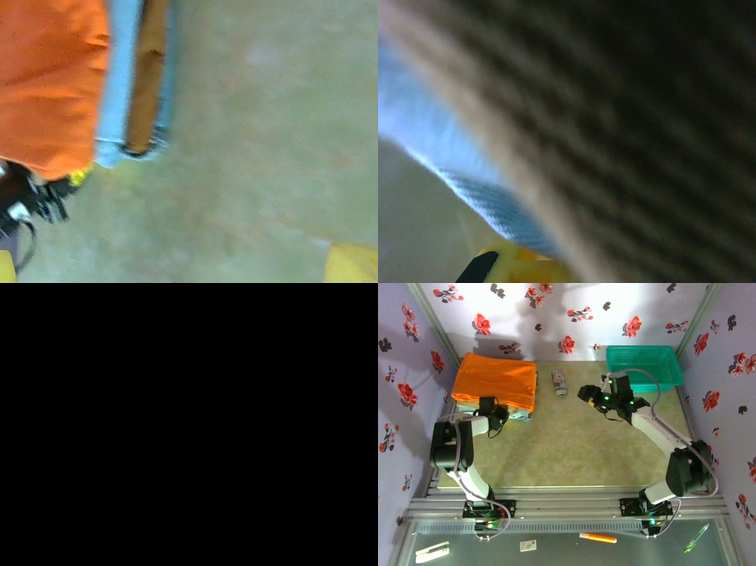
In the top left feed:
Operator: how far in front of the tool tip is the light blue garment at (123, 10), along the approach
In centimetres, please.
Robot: 29.6 centimetres.
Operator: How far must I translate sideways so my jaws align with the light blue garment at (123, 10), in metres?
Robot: 0.036 metres to the left.
